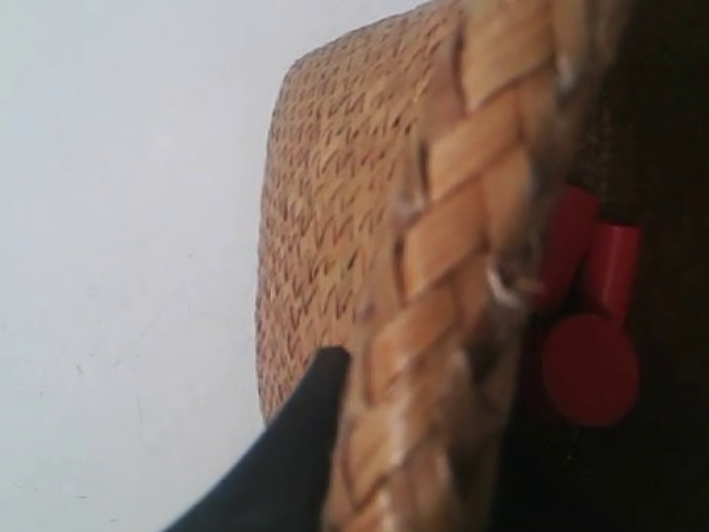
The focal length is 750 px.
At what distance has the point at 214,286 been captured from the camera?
0.388 meters

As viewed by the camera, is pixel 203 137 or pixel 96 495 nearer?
pixel 96 495

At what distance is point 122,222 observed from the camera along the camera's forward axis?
0.388m

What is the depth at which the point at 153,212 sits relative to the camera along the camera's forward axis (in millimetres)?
392

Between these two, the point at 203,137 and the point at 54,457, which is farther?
the point at 203,137

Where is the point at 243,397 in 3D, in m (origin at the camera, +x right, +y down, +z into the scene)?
(-0.053, 0.063, 0.376)

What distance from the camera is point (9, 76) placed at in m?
0.396

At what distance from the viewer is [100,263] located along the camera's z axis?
1.245 feet

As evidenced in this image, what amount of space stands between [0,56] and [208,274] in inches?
6.28

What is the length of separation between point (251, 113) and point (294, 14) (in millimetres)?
72

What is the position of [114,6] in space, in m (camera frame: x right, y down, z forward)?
(-0.135, -0.145, 0.420)

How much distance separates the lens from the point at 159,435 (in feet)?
1.191

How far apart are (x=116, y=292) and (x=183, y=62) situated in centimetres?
13.6

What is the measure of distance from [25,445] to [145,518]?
0.062 meters

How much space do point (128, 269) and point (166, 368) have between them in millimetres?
53

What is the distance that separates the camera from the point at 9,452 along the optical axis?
347 mm

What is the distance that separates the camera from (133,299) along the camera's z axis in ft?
1.240

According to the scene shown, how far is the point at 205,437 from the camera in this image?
0.368 m

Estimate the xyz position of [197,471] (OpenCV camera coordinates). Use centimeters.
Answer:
(-7.2, 9.4, 36.2)

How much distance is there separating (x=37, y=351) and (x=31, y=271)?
0.128ft
